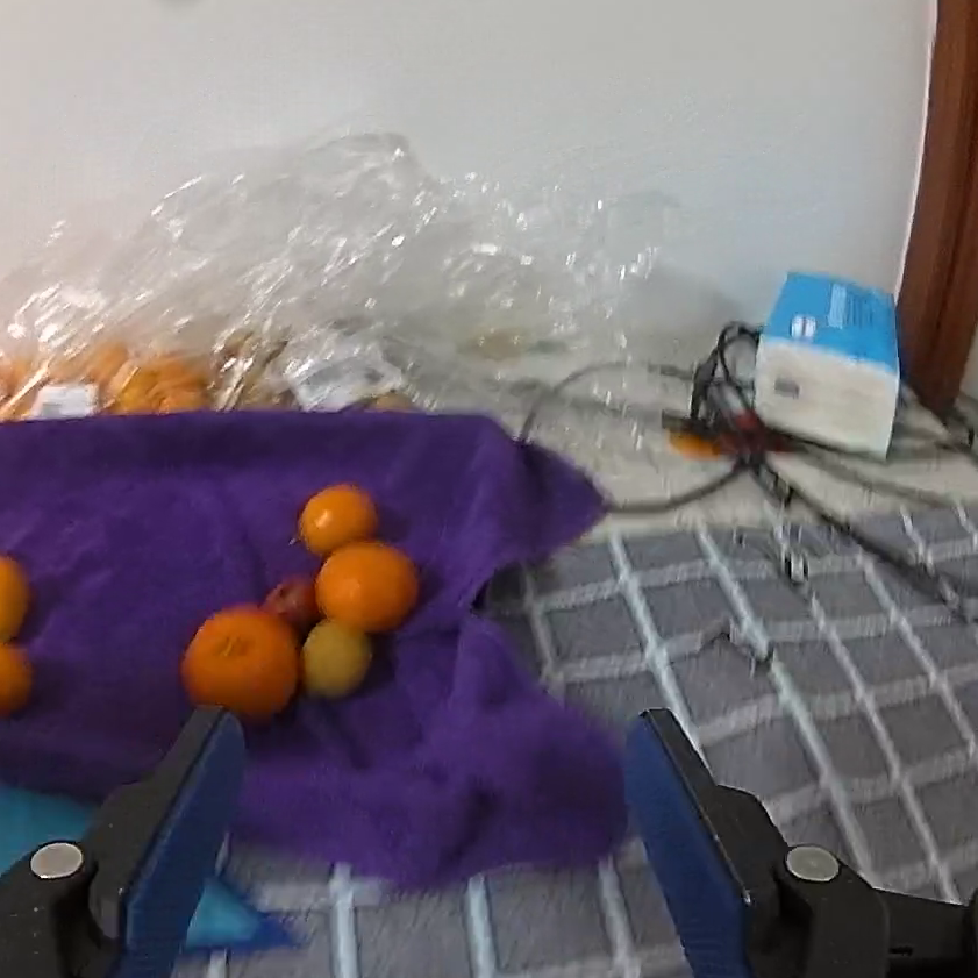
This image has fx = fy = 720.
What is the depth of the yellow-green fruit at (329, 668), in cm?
26.9
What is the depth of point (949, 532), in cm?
32.0
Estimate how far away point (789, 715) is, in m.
0.237
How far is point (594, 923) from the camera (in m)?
0.199
